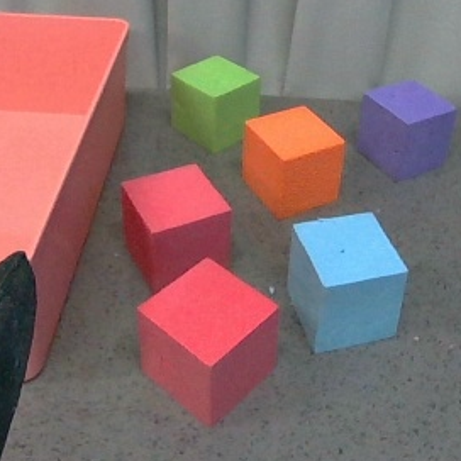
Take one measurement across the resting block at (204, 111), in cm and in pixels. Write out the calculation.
Real size ~ 8.1 cm
Edges: (188, 137), (234, 64)
Apparent size = sqrt((234 - 188)**2 + (137 - 64)**2) = 86 px
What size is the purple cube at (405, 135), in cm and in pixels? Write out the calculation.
Real size ~ 9.2 cm
Edges: (401, 179), (411, 81)
Apparent size = sqrt((411 - 401)**2 + (179 - 81)**2) = 99 px
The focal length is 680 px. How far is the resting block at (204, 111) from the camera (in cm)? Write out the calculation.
Depth = focal length * real size / apparent size = 680 * 8.1 / 86 = 64.0 cm
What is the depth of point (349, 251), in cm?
42.9
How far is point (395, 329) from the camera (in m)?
0.448
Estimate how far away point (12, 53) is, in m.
0.632
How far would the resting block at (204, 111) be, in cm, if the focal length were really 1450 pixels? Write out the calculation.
Depth = focal length * real size / apparent size = 1450 * 8.1 / 86 = 136.6 cm
